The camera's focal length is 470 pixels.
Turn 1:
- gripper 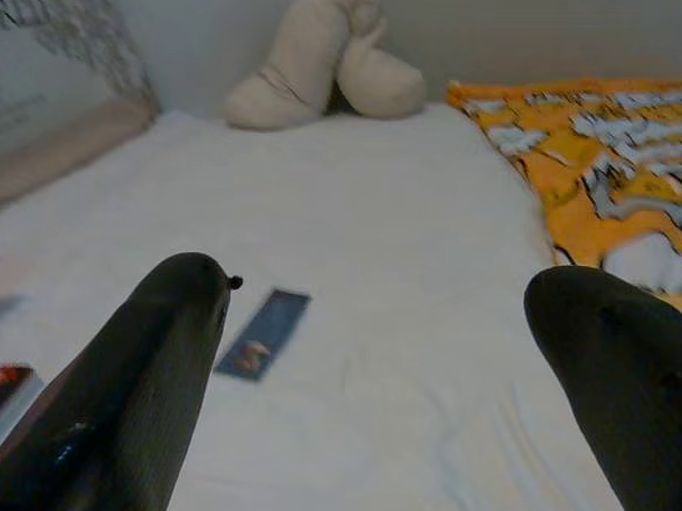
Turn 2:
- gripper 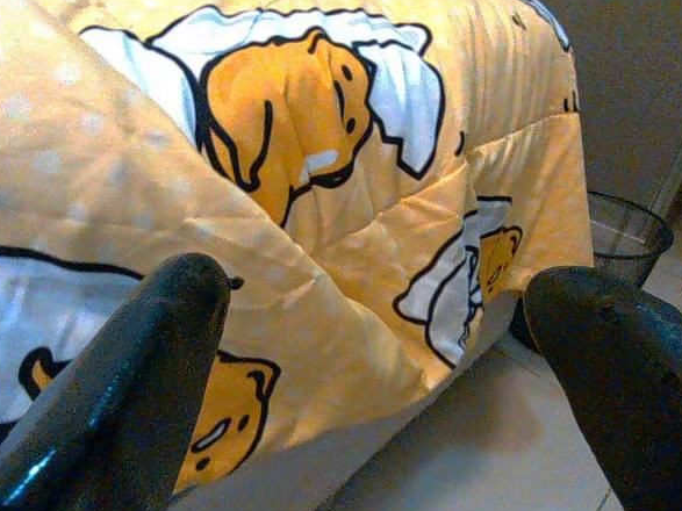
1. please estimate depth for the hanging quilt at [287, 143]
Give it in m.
0.312 m
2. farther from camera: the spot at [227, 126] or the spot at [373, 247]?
The spot at [373, 247]
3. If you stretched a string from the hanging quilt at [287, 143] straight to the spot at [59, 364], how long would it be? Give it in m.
0.182 m
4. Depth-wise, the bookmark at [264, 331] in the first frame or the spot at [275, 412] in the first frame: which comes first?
The spot at [275, 412] in the first frame
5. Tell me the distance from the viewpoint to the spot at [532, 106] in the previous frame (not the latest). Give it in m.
0.987 m
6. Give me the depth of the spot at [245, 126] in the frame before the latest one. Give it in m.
1.024 m
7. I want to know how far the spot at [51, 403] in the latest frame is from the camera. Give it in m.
0.058 m
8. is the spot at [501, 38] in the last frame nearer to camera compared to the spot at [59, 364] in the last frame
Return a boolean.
False
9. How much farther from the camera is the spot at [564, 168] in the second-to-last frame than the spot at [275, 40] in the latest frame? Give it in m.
0.352 m
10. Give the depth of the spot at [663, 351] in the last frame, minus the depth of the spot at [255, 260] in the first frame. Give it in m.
-0.473 m
